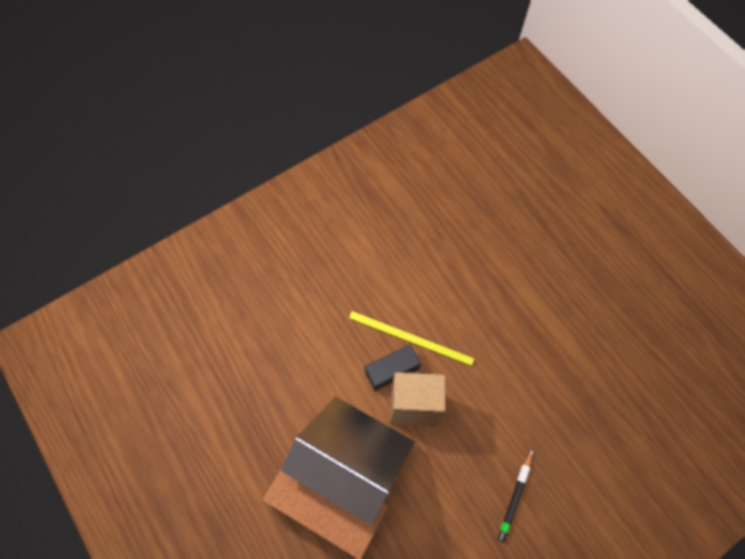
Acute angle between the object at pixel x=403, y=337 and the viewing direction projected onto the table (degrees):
70 degrees
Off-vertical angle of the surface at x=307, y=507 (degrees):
90 degrees
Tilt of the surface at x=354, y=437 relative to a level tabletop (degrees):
52 degrees
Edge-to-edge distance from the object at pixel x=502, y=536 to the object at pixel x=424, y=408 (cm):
11.9 cm
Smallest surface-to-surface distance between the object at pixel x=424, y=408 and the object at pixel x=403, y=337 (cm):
5.3 cm
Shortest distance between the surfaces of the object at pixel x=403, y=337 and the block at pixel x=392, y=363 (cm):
1.2 cm
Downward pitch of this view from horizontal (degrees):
67 degrees
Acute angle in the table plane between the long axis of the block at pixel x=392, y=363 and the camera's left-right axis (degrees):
27 degrees
